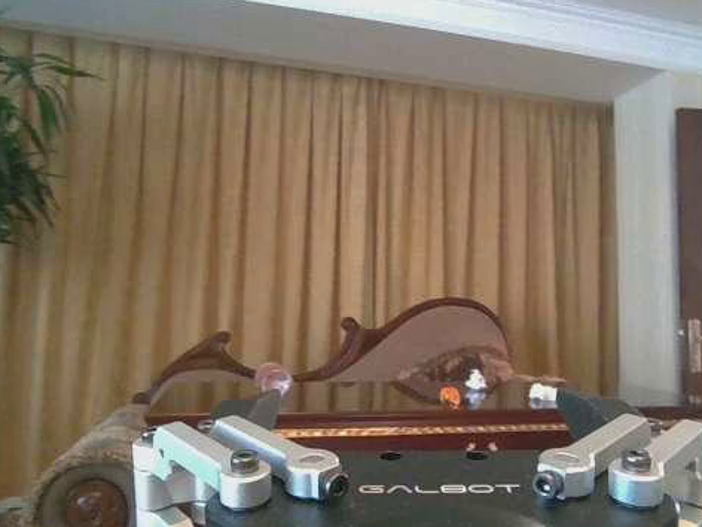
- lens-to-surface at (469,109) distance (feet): 11.5
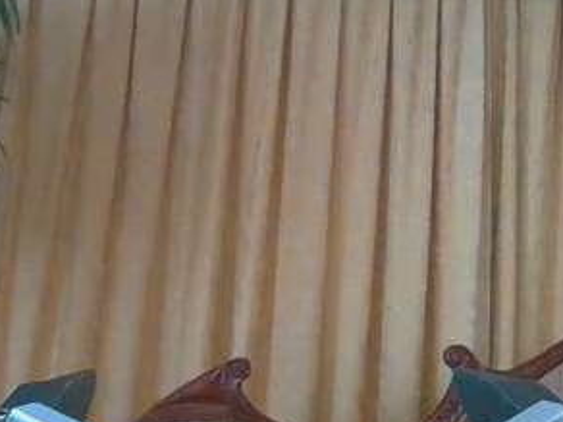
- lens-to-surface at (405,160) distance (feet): 8.2
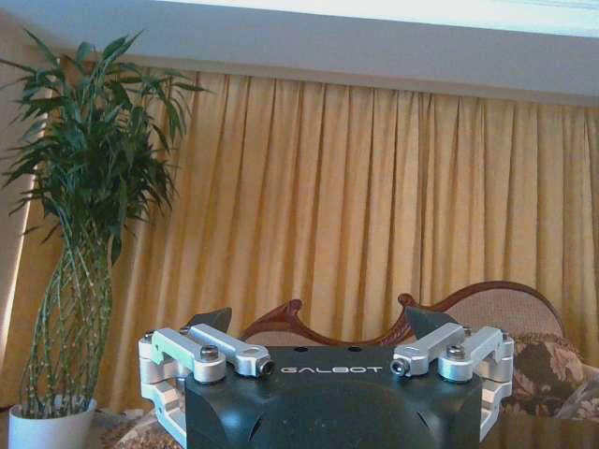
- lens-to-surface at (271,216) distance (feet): 7.9
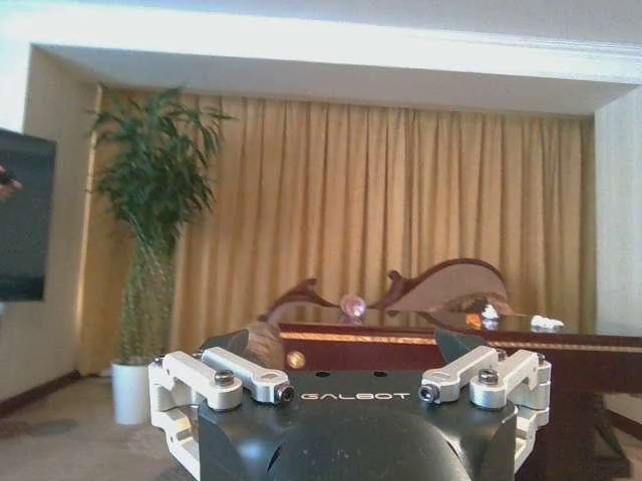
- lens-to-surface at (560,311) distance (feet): 10.7
